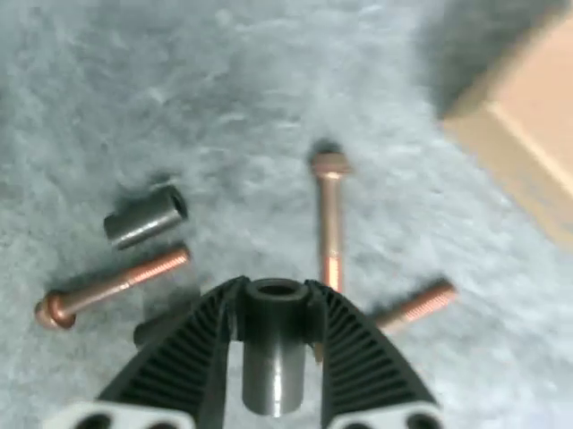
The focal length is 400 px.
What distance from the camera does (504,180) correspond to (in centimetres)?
18.4

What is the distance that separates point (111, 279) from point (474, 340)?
0.586 feet

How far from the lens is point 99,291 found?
0.193 m

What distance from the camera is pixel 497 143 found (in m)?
0.161

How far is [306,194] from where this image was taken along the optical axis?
19.6 cm

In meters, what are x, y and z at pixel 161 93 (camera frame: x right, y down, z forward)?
(-0.065, -0.058, 0.193)

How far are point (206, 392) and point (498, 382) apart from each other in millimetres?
175

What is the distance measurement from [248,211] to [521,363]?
0.154 metres

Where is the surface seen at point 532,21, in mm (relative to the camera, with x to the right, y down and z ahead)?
(108, -89, 186)

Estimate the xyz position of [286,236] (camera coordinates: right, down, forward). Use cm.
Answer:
(-0.5, 1.1, 19.8)

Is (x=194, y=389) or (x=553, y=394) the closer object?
(x=194, y=389)

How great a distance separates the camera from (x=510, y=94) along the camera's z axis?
0.141 metres

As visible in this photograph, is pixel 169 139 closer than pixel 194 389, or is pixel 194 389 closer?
pixel 194 389

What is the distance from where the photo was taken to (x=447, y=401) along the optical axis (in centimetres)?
20.2

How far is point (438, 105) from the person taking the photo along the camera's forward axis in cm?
19.1

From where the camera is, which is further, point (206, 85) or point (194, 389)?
point (206, 85)

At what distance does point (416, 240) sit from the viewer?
19.7 cm

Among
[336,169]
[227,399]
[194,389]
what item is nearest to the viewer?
[194,389]

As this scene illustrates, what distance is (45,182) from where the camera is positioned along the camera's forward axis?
199 mm

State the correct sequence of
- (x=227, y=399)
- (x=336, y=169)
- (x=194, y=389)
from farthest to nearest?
(x=227, y=399) > (x=336, y=169) > (x=194, y=389)

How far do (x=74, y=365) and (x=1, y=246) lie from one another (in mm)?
70

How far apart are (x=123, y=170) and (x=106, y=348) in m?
0.091

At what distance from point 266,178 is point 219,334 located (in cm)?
10.8
